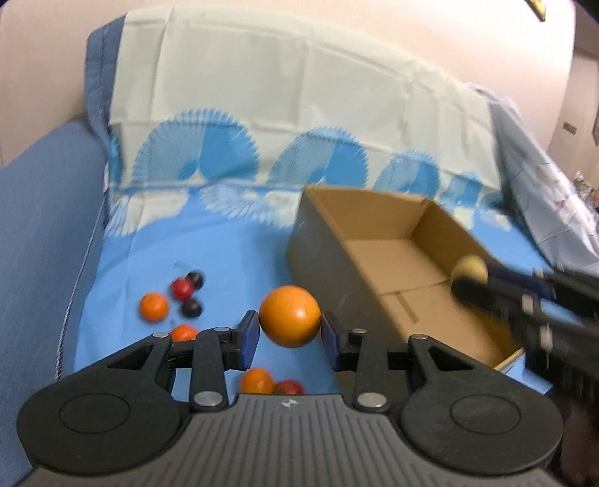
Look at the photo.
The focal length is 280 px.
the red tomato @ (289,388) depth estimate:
277mm
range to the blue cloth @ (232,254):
454mm
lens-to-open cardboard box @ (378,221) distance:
502mm
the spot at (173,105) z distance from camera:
461mm
